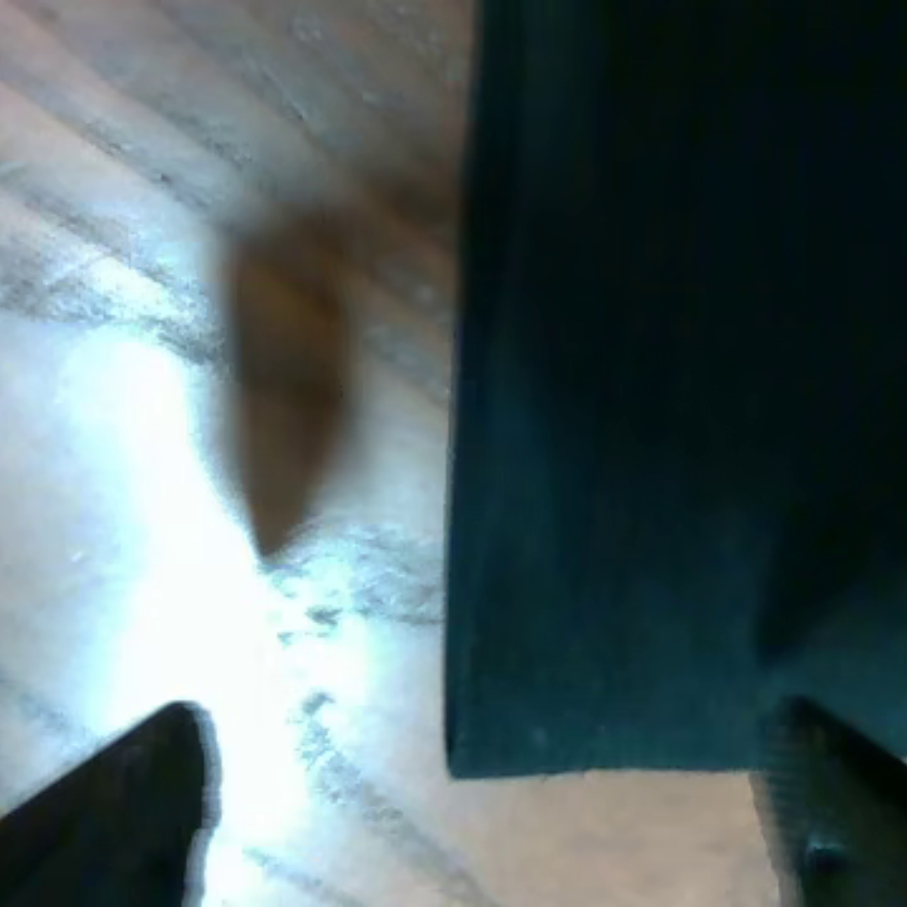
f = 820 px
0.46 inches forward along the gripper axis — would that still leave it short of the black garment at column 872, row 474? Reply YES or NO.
YES
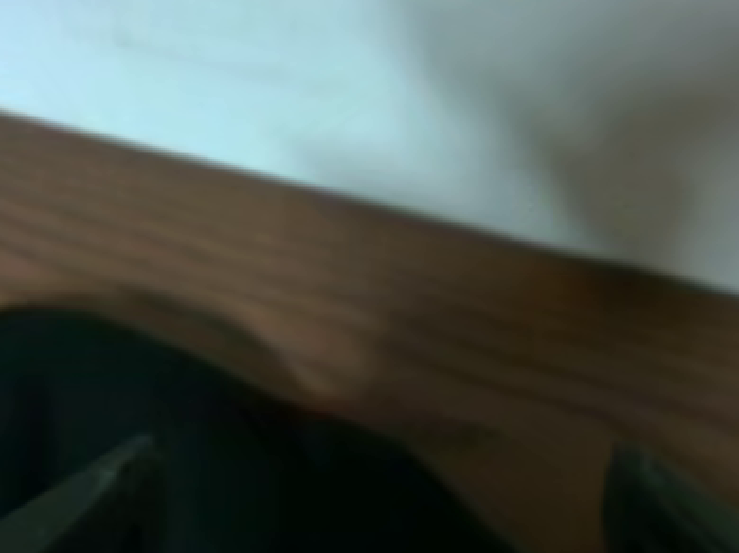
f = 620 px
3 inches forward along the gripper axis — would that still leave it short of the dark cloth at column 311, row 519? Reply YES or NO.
NO
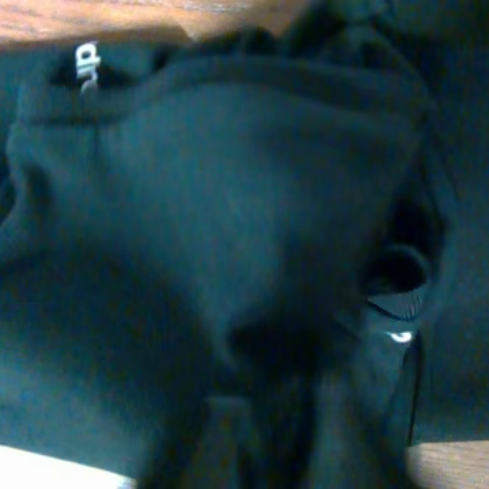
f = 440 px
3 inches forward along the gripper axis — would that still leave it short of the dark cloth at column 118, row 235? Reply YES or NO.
YES
